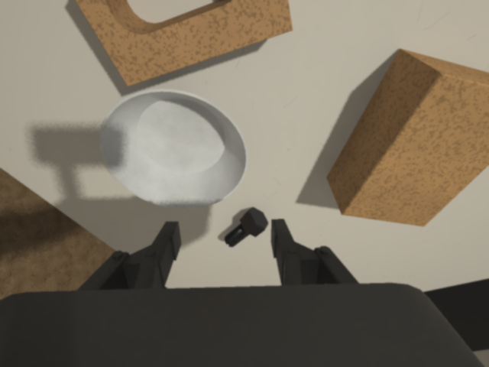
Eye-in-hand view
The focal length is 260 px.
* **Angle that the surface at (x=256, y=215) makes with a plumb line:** 1°
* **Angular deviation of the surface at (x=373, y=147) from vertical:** 0°
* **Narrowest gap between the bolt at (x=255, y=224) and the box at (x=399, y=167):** 75 millimeters
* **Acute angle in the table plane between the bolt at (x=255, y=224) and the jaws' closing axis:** 50°
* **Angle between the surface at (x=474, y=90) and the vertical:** 90°
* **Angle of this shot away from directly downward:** 41°
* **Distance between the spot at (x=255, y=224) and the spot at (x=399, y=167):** 136 millimeters
